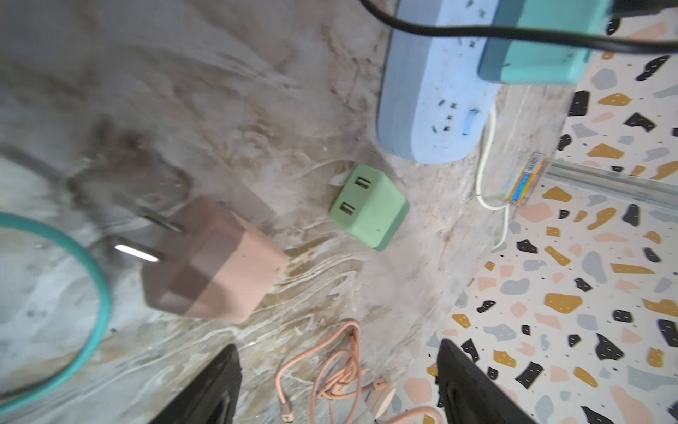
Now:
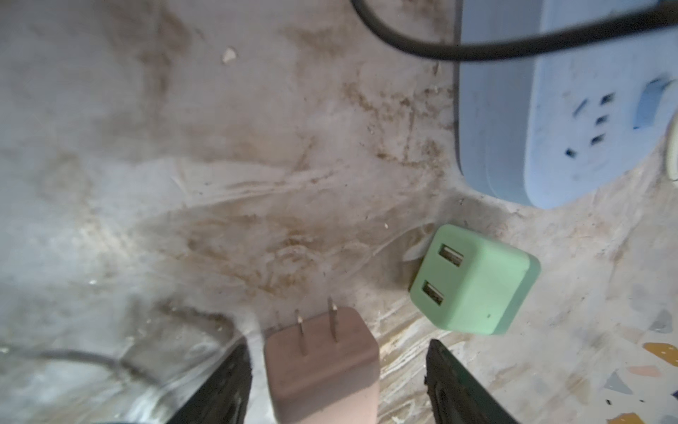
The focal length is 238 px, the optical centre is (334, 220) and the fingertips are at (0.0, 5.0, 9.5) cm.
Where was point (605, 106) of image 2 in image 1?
[452, 110]
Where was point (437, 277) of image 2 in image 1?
[351, 198]
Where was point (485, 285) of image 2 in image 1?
[380, 205]
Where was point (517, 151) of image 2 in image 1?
[411, 113]
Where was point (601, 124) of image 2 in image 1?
[449, 120]
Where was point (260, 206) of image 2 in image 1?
[242, 86]
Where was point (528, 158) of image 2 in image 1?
[415, 120]
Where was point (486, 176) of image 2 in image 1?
[391, 129]
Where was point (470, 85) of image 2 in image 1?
[393, 67]
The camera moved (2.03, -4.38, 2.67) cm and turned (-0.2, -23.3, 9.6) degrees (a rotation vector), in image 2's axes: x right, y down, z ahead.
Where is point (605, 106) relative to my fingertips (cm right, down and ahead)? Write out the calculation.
In image 1: (452, 110)
Lens distortion: small
With the camera's turn undone = (452, 110) rotated by (0.2, 23.3, -9.6) degrees = (582, 35)
Parallax in y = 35 − 106 = -71 px
Pixels from centre = 35 − 220 = -185 px
Depth = (focal length × move down − pixels from centre × move ahead) / parallax = (238 × (-4.38) − (-185) × 2.67) / (-71) = (-1042.44 − (-493.95)) / (-71) = -548.49 / (-71) = 7.7 cm
Right of the camera ≈ 8.8 cm
Down from the camera ≈ -3.5 cm
Offset = (right, down, depth) − fingertips = (8.8, -3.5, 7.7) − (0.0, 5.0, 9.5) = (8.8, -8.5, -1.8) cm
Would closing now pinch that exact spot? no
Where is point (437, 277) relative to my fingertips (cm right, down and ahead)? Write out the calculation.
In image 1: (351, 198)
Lens distortion: small
With the camera's turn undone = (351, 198) rotated by (0.2, 23.3, -9.6) degrees = (452, 183)
Parallax in y = 183 − 277 = -94 px
Pixels from centre = 183 − 220 = -37 px
Depth = (focal length × move down − pixels from centre × move ahead) / parallax = (238 × (-4.38) − (-37) × 2.67) / (-94) = (-1042.44 − (-98.79)) / (-94) = -943.65 / (-94) = 10.0 cm
Right of the camera ≈ 4.3 cm
Down from the camera ≈ 2.2 cm
Offset = (right, down, depth) − fingertips = (4.3, 2.2, 10.0) − (0.0, 5.0, 9.5) = (4.3, -2.8, 0.5) cm
Would closing now pinch that exact spot? no
